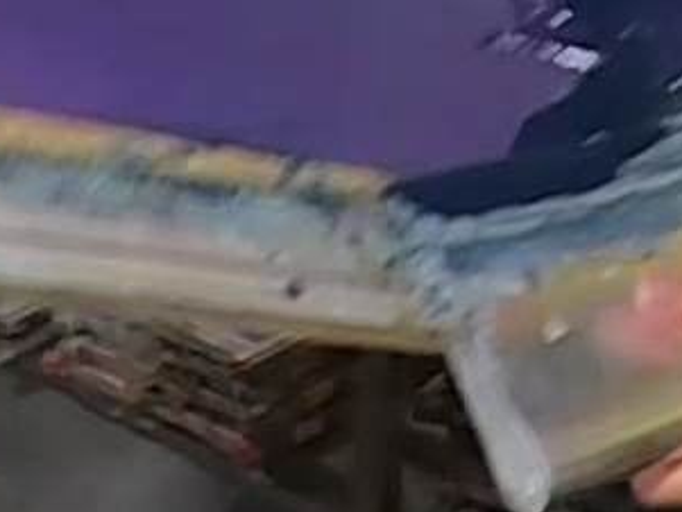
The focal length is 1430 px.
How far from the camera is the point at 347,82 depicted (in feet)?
2.072

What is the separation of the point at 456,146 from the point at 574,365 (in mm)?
272

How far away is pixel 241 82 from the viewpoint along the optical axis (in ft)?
2.011

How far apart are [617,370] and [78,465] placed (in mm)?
1522

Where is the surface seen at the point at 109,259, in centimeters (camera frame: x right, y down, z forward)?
(-6.6, 0.1, 41.4)

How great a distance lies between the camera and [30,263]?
0.406 metres

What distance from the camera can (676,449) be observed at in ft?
1.422

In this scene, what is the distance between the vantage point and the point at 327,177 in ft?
1.550

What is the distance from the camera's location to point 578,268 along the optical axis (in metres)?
0.444

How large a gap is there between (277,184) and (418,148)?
0.753ft

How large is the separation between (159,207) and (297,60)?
0.201 m

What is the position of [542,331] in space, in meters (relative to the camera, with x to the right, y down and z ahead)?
(0.060, 0.022, 0.431)

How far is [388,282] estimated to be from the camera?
17.41 inches

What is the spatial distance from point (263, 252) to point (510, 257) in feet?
0.246

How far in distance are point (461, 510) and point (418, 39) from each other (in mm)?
856

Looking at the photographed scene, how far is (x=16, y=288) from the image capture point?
40.2cm

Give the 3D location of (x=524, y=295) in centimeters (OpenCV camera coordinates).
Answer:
(5.5, 1.2, 43.2)

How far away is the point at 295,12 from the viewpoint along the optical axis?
0.579m
